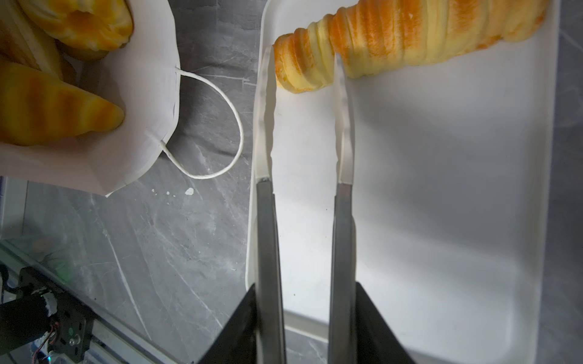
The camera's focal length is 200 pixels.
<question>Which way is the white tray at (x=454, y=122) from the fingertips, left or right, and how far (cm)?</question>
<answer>Right 12 cm.</answer>
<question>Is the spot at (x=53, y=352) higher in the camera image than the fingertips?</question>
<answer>No.</answer>
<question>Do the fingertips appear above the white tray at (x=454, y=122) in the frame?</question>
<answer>No.</answer>
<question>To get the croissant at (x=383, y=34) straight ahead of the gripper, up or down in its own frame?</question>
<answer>Up.</answer>
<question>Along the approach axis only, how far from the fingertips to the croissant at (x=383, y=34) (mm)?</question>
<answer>About 112 mm.</answer>
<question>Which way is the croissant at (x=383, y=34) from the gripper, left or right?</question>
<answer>Right.</answer>
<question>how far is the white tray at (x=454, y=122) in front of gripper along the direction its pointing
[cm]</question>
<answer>About 9 cm.</answer>
